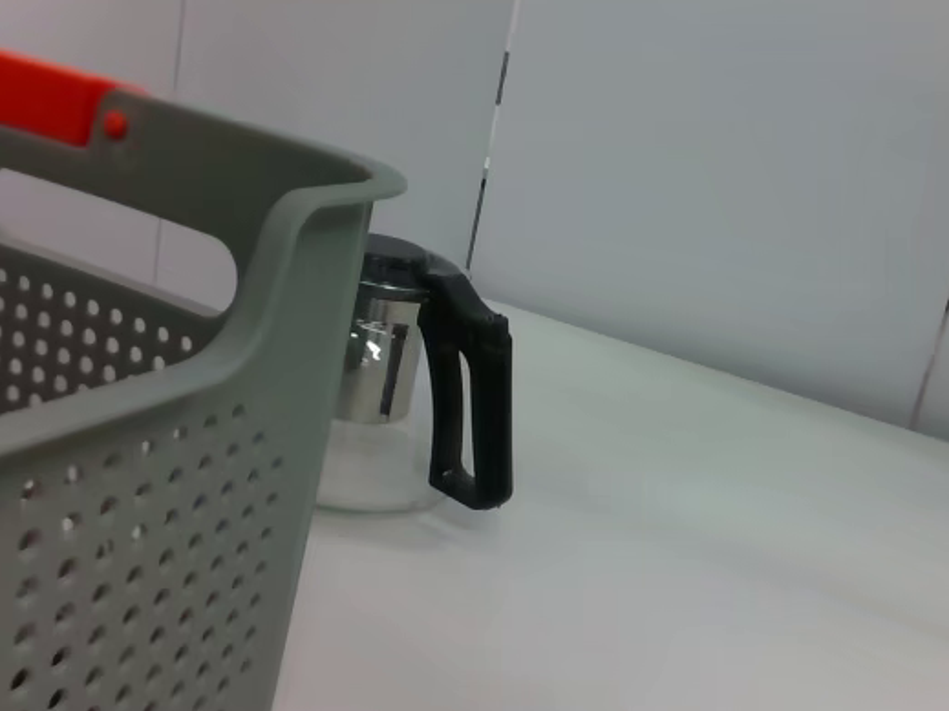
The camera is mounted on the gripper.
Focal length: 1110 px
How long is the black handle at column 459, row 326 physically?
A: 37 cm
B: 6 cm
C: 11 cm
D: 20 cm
C
